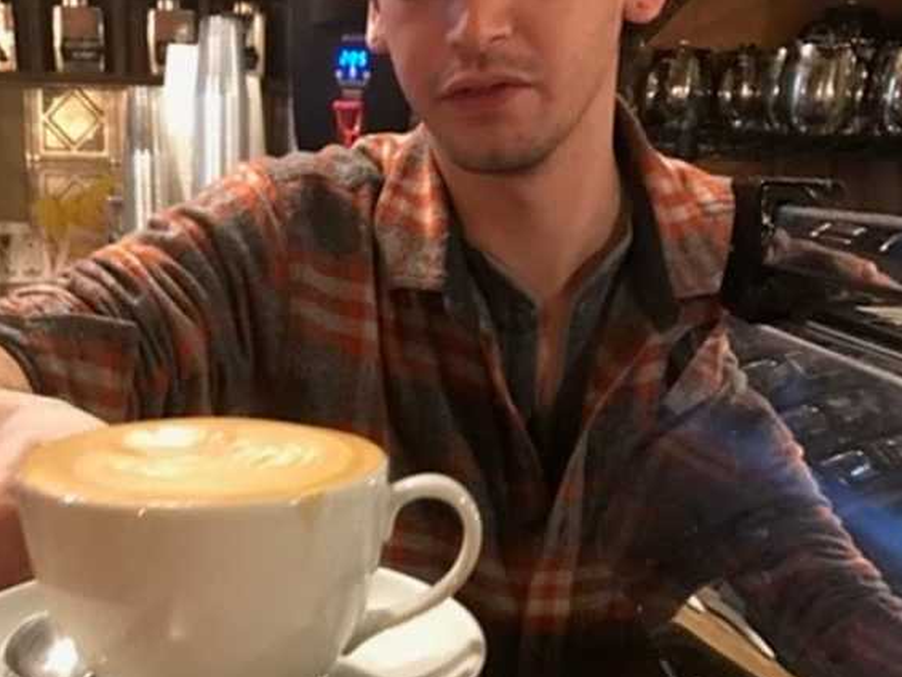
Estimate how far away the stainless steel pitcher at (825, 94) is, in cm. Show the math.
Edges: (825, 40), (825, 136)
Physical size ≈ 16.8 cm
Apparent size = 136 - 40 = 96 px
Focal length ≈ 1300 px
Distance from the camera = focal length × physical size / apparent size = 1300 × 16.8 / 96 = 227.5 cm
